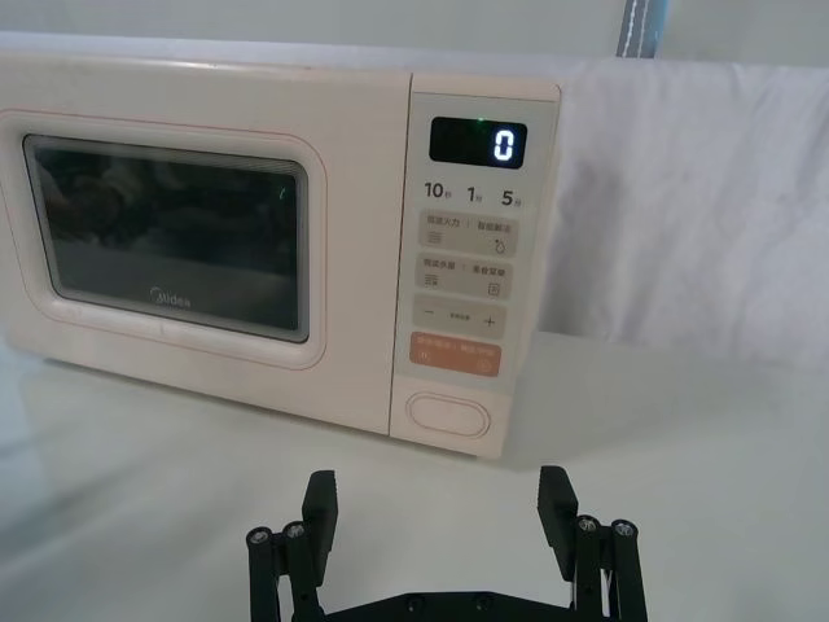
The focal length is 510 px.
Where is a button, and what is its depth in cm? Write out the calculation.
Pixel: (454, 415)
Opposite edges: (407, 406), (489, 422)
Apparent size = √((489 - 407)² + (422 - 406)²) = 84 px
Physical size ≈ 5.7 cm
Distance from the camera = focal length · physical size / apparent size = 510 · 5.7 / 84 = 34.6 cm
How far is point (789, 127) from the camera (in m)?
0.55
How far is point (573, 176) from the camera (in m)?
0.62
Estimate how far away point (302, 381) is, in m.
0.37
